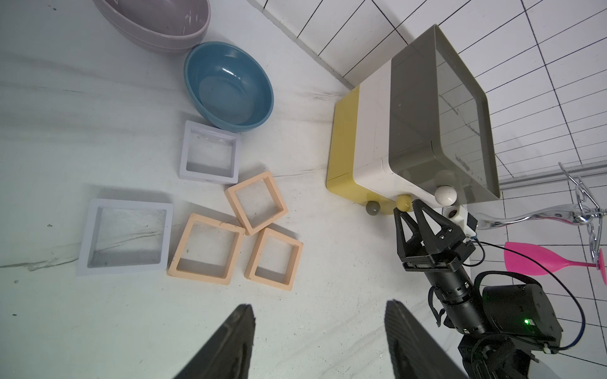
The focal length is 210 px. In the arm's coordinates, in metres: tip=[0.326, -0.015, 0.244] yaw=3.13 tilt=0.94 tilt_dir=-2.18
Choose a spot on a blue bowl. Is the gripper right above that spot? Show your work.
Blue bowl: at (228, 86)
Spot straight below the gripper: (203, 270)
Gap right in the picture ≈ 0.003 m
Gap up in the picture ≈ 0.252 m
Picture right, in the arm's axes = (cos(yaw), sin(yaw)) = (cos(3.13), sin(3.13)) = (-1.000, 0.012)
Picture up, in the arm's axes = (-sin(yaw), cos(yaw)) = (-0.012, -1.000)
Move = gap right * picture right + gap up * picture up = 0.003 * (-1.000, 0.012) + 0.252 * (-0.012, -1.000) = (-0.006, -0.252) m
Target = tip + move = (0.326, -0.015) + (-0.006, -0.252) = (0.320, -0.267) m
Distance to move = sqrt((-0.006)^2 + (-0.252)^2) = 0.252 m
Lined up (within 0.02 m)? 0.252 >= 0.02, so no
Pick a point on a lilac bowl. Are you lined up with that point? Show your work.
Lilac bowl: at (165, 25)
Spot straight below the gripper: (203, 270)
Gap right in the picture ≈ -0.084 m
Gap up in the picture ≈ 0.297 m
Picture right, in the arm's axes = (cos(yaw), sin(yaw)) = (cos(3.13), sin(3.13)) = (-1.000, 0.012)
Picture up, in the arm's axes = (-sin(yaw), cos(yaw)) = (-0.012, -1.000)
Move = gap right * picture right + gap up * picture up = -0.084 * (-1.000, 0.012) + 0.297 * (-0.012, -1.000) = (0.080, -0.298) m
Target = tip + move = (0.326, -0.015) + (0.080, -0.298) = (0.406, -0.313) m
Distance to move = sqrt(0.080^2 + (-0.298)^2) = 0.309 m
Lined up (within 0.02 m)? 0.309 >= 0.02, so no
